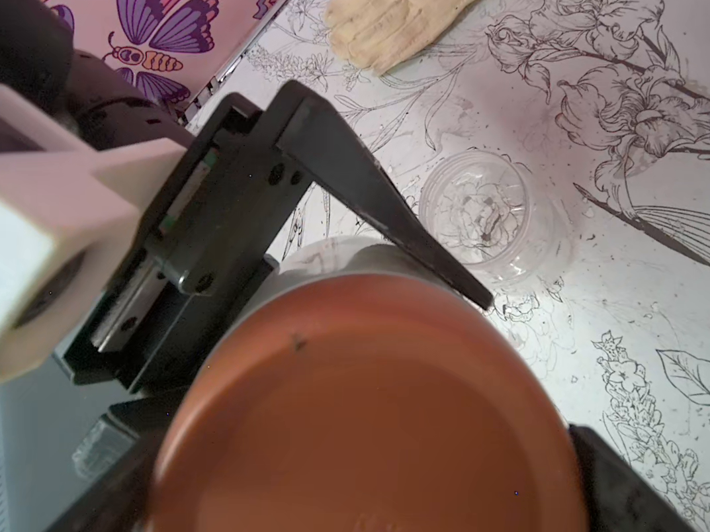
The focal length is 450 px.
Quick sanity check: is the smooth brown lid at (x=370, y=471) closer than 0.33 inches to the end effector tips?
no

